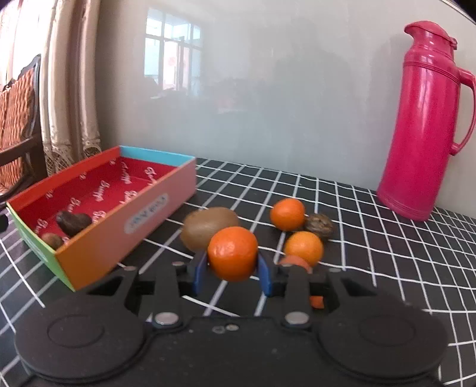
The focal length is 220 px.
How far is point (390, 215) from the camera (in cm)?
32.7
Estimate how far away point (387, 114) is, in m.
0.358
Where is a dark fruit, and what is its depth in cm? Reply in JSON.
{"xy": [71, 223], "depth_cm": 20.5}
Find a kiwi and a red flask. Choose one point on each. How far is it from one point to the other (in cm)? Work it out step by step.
Kiwi: pixel (200, 225), depth ≈ 21.6 cm
Red flask: pixel (415, 180), depth ≈ 29.8 cm
Offset across the image ≈ 36.6 cm
Depth offset = 29.8 − 21.6 = 8.2 cm
Total distance = √(offset across the image² + depth offset²) = √(36.6² + 8.2²) = 37.5 cm
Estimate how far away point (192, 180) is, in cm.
33.3
